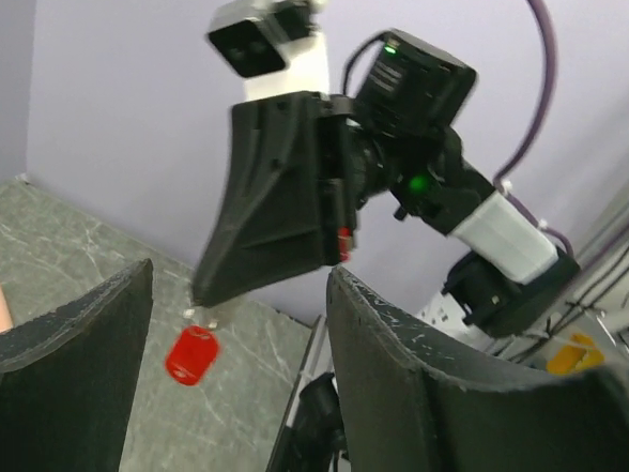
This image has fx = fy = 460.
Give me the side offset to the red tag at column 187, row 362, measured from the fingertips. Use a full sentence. With respect to the gripper tips, the lateral displacement of the red tag at column 187, row 362 is 2.8cm left.
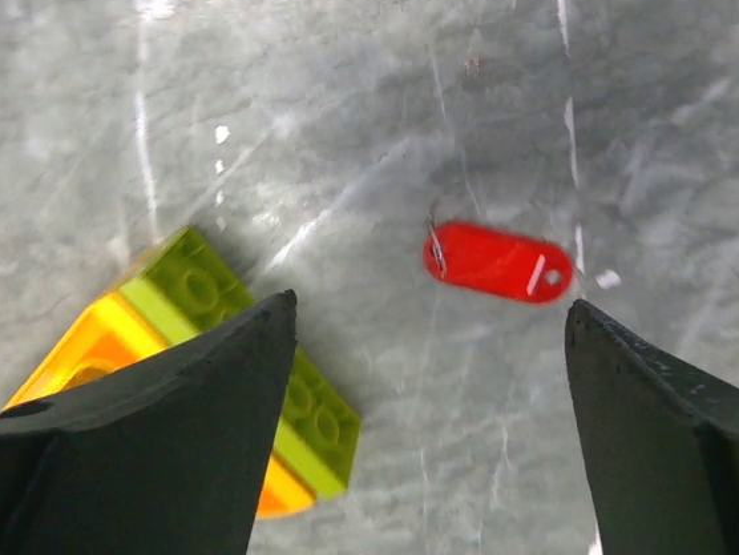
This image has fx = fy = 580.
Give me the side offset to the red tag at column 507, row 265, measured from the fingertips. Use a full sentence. With respect to the gripper tips, the lateral displacement of the red tag at column 507, row 265 is 2.3cm right.
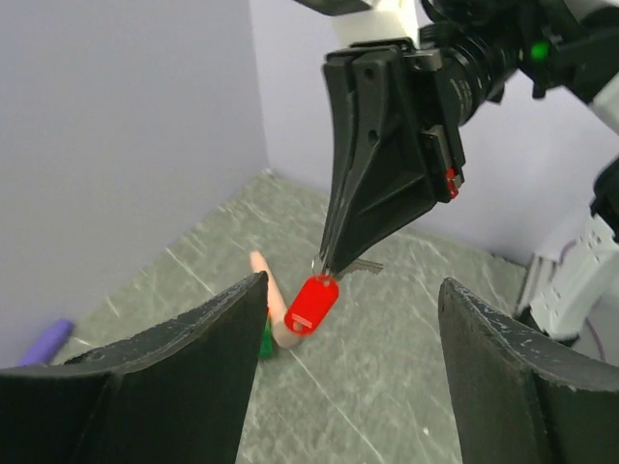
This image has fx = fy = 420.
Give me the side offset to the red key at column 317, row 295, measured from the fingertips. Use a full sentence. With respect to the gripper tips, the lateral displacement of the red key at column 317, row 295 is 2.6cm left.
